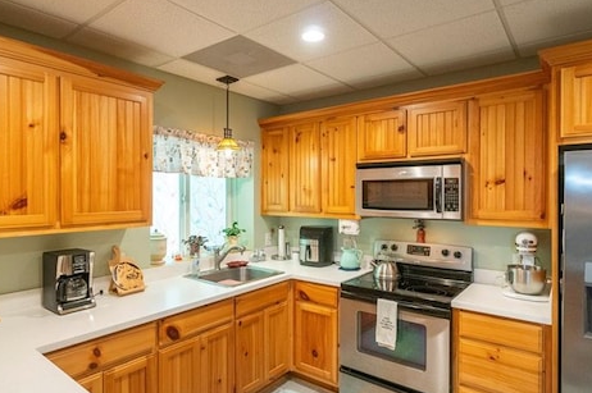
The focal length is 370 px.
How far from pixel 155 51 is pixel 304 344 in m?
2.37

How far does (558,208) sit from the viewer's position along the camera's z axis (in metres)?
1.94

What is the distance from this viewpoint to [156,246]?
9.07 ft

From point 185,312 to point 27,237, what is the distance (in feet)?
3.25

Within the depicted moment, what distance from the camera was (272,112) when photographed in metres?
3.82

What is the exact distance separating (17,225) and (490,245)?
2921 millimetres

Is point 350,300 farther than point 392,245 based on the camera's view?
No

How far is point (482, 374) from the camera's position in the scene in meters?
2.19

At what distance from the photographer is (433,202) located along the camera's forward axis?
2576mm

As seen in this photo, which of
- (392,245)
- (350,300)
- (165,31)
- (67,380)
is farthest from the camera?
(392,245)

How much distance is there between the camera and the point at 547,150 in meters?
2.32

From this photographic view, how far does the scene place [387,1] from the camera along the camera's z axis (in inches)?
72.3

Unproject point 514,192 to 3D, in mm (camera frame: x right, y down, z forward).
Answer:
(1392, -20, 2418)

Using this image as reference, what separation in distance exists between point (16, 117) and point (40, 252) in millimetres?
805

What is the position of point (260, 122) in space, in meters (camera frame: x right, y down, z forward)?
(-0.34, -0.71, 3.63)

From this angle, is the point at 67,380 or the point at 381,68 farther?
the point at 381,68

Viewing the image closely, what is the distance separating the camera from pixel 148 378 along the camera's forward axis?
1.97 m

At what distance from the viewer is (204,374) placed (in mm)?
2278

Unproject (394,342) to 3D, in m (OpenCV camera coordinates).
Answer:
(0.64, 0.96, 2.41)

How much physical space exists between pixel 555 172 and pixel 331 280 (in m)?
1.55

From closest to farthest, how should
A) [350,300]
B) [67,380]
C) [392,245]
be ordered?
[67,380]
[350,300]
[392,245]

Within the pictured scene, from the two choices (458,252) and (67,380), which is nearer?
(67,380)

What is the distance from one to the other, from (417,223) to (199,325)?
1.84 metres
